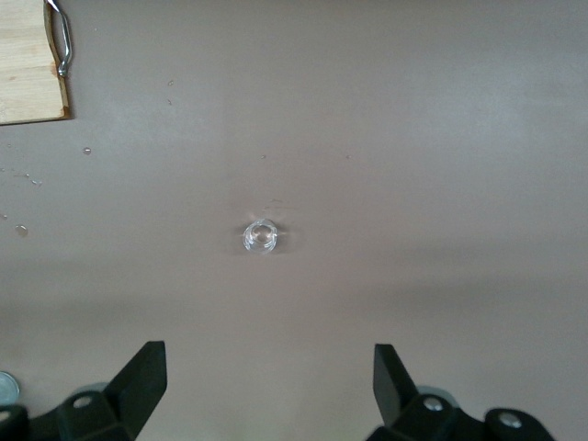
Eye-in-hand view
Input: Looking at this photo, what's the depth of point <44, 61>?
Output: roughly 522 mm
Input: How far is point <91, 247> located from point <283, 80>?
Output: roughly 414 mm
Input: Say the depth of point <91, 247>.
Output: roughly 585 mm
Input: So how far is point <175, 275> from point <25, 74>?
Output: roughly 375 mm
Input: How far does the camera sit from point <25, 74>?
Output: roughly 525 mm
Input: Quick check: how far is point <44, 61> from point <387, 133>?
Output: roughly 527 mm
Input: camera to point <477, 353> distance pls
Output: roughly 616 mm
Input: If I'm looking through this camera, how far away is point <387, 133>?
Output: roughly 557 mm
